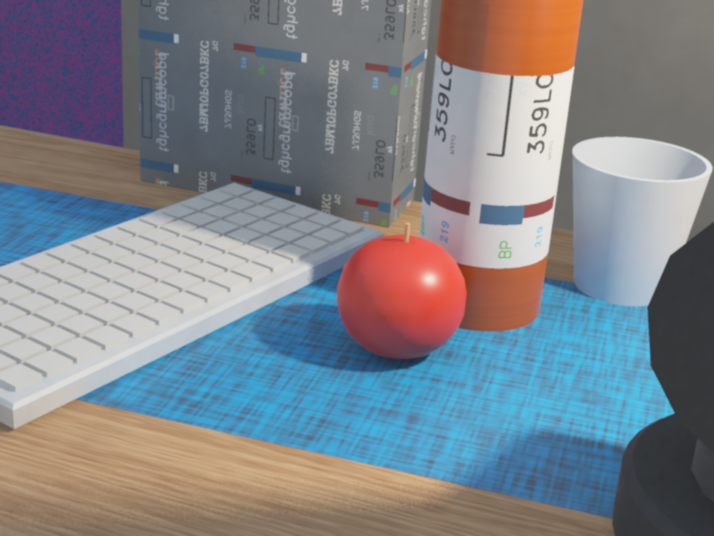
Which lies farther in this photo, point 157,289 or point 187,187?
point 187,187

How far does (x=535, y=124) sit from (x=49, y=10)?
8.214ft

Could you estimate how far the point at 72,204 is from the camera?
0.823 m

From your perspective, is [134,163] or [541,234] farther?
[134,163]

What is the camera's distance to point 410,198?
86.1 cm

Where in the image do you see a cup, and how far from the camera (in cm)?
(631, 214), 69.5 cm

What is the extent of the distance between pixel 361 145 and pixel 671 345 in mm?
393

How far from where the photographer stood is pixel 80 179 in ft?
2.849

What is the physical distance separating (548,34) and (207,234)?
0.252 meters

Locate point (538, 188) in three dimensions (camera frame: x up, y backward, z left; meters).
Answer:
(0.044, -0.656, -0.100)

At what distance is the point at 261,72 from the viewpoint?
2.654 ft

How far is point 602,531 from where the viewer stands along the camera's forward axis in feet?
1.689

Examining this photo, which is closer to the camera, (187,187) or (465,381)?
(465,381)

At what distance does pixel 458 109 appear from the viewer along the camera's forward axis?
64.0cm

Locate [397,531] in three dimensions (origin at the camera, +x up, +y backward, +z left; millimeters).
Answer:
(-112, -506, -17)

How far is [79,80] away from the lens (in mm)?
3009

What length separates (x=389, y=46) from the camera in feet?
2.533
